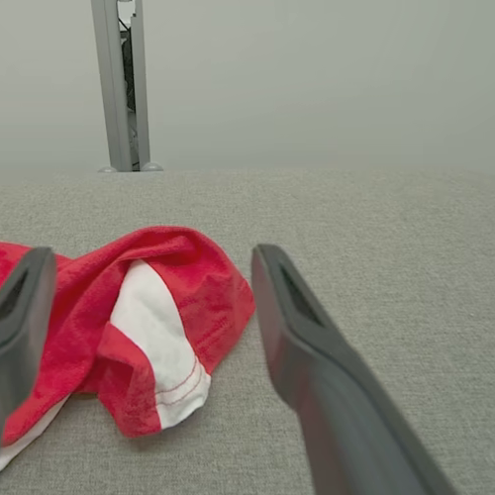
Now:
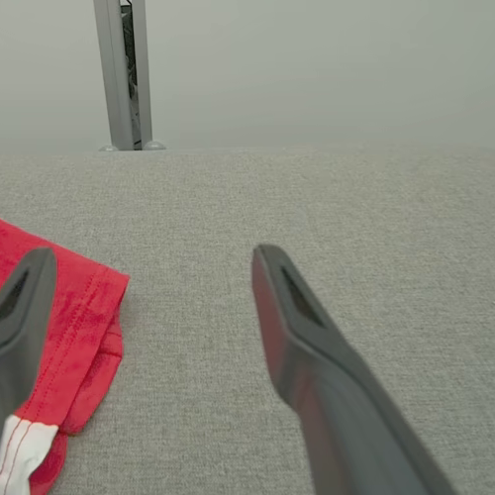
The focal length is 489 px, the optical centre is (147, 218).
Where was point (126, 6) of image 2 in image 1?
[125, 32]
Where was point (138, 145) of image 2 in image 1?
[136, 166]
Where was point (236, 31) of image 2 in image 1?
[230, 57]
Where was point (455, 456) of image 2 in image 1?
[432, 456]
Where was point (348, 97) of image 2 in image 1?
[339, 120]
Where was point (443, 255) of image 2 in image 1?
[424, 271]
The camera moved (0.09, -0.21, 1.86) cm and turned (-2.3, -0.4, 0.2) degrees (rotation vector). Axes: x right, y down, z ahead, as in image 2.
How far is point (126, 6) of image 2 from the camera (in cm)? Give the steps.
Match in image 1: (125, 32)
Lens distortion: small
Corrected for the turn = (125, 32) rotated by (2.3, 0.4, -0.2) degrees = (127, 9)
Shift in y = 9 - 6 = 3 px, too small to triangulate
Depth by eye: about 67.6 cm
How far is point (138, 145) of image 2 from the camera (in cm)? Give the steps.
Match in image 1: (136, 166)
Lens distortion: small
Corrected for the turn = (136, 166) rotated by (2.3, 0.4, -0.2) degrees = (139, 146)
Shift in x = 139 - 138 = 1 px, too small to triangulate
Depth by eye: about 79.7 cm
